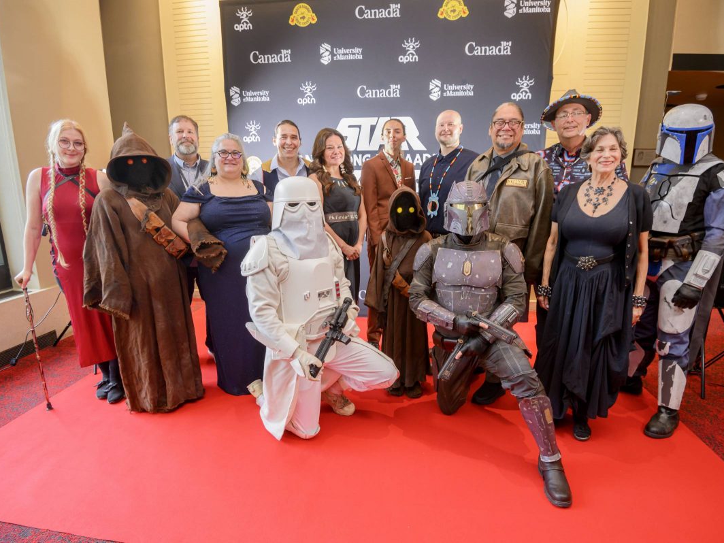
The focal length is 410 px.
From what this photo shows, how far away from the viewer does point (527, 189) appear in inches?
115

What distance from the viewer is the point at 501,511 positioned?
209 cm

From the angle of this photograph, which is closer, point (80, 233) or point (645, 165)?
point (80, 233)

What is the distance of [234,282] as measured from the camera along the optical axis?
3.13 m

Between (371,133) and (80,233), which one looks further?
(371,133)

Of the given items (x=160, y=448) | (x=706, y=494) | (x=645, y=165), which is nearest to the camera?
(x=706, y=494)

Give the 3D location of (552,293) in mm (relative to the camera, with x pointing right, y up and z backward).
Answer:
(1307, -152, -2729)

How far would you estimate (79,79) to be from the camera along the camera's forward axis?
5022 millimetres

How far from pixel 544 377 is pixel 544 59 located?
3905 mm

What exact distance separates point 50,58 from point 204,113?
64.8 inches

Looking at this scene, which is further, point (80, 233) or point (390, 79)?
point (390, 79)

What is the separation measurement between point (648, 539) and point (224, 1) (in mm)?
6552

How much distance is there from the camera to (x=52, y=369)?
4.05 m

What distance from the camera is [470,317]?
2.46m

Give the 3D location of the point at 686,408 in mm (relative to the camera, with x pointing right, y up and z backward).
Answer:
(2525, -1067, -3059)

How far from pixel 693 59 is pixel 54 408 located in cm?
726

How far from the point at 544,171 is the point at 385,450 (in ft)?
7.30

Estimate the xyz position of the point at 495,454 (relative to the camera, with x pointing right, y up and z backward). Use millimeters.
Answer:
(846, -1156, -2533)

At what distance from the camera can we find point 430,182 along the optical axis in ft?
11.8

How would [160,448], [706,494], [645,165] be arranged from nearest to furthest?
1. [706,494]
2. [160,448]
3. [645,165]

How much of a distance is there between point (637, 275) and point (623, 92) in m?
3.33

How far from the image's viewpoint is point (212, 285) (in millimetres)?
3182

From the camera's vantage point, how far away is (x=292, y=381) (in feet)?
8.83
